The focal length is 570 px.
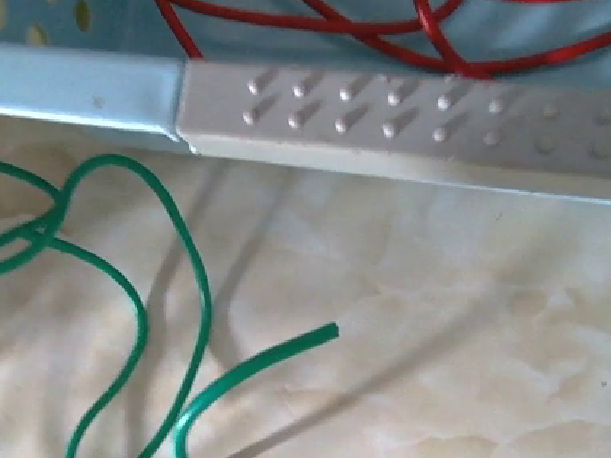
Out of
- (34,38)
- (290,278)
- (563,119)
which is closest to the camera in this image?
(563,119)

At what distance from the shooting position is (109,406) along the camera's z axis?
0.530 feet

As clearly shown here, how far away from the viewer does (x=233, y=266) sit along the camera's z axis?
163 mm

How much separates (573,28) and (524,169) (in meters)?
0.105

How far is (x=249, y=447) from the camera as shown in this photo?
15.5 cm

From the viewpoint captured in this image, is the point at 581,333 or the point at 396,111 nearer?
the point at 396,111

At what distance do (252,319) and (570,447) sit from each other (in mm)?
88

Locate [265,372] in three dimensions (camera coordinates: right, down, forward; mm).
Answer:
(-11, 40, 157)

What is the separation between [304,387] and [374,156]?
0.095 m

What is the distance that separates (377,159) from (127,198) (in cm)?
11.3

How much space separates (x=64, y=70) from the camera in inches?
3.32

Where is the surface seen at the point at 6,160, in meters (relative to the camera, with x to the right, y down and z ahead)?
(-0.097, -0.022, 0.179)

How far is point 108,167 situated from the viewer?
0.173 meters

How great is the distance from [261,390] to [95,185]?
80 millimetres

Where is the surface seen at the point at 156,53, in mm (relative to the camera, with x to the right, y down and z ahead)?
(-45, -52, 172)

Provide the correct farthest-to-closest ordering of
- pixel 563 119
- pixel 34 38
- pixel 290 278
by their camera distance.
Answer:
pixel 290 278 > pixel 34 38 > pixel 563 119

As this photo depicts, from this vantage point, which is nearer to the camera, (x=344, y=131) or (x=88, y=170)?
(x=344, y=131)

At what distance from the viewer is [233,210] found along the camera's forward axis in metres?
0.166

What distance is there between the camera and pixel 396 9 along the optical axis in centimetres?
16.5

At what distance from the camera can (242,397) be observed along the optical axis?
0.157 m

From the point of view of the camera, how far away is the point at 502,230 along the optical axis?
0.155m

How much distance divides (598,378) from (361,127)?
4.25 inches

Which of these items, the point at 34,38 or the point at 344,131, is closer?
the point at 344,131
